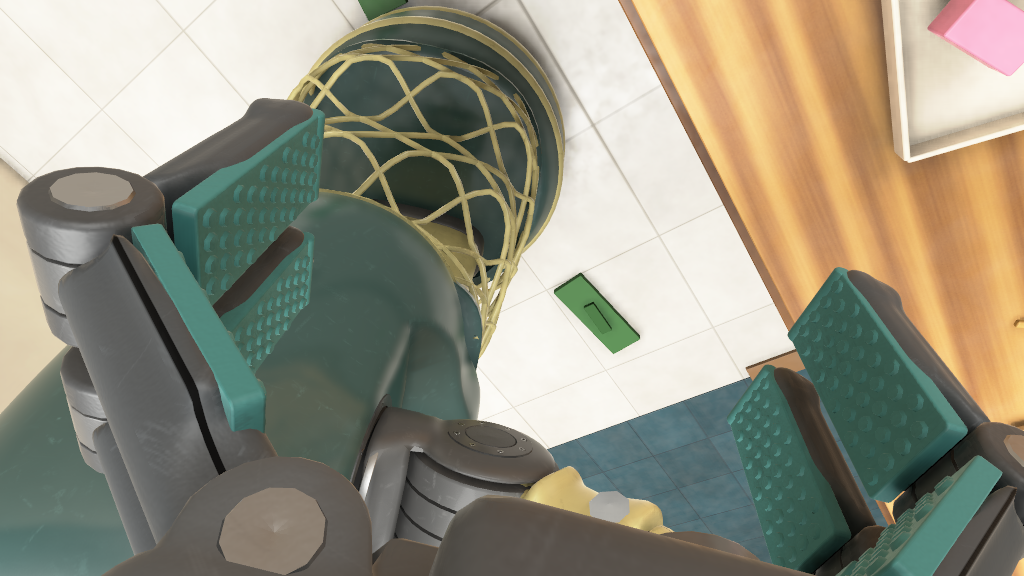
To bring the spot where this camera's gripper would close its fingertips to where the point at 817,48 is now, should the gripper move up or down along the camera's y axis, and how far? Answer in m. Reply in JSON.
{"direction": "up", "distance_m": 0.191}

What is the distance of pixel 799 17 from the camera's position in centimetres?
45.2

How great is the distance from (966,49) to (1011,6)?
0.104 ft

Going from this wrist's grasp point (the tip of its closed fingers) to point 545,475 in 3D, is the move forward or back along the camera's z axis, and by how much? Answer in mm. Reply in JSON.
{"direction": "forward", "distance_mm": 329}

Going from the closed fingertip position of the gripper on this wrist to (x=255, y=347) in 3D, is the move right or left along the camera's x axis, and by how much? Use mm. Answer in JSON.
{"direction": "left", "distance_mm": 62}

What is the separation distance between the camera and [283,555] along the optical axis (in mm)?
46

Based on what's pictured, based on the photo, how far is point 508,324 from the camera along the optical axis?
5.240ft

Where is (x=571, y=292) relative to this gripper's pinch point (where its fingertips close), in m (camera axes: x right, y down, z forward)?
(0.144, 0.013, 1.357)

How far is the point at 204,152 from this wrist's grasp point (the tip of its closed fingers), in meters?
0.08

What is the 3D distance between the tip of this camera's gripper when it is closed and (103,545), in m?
0.34

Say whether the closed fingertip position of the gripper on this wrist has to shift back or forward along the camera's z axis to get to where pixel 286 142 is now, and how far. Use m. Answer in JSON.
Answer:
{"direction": "back", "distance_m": 0.032}

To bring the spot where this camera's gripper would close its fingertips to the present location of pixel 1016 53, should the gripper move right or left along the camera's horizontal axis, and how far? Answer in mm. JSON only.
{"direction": "right", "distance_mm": 337}

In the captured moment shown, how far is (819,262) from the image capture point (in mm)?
569

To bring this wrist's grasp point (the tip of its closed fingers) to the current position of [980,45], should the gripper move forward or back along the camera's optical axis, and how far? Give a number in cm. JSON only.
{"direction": "forward", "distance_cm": 26.1}

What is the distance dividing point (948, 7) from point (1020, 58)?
0.06 meters

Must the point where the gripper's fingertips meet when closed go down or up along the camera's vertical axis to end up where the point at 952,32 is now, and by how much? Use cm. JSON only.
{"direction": "up", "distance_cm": 17.4}

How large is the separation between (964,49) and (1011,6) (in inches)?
1.28

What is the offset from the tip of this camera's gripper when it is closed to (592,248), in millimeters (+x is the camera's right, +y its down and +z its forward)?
(191, -97, 1298)

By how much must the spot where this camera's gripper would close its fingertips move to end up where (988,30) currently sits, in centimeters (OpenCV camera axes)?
(31.3, -17.4, 25.5)

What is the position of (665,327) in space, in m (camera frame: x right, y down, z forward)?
(0.411, 0.106, 1.546)
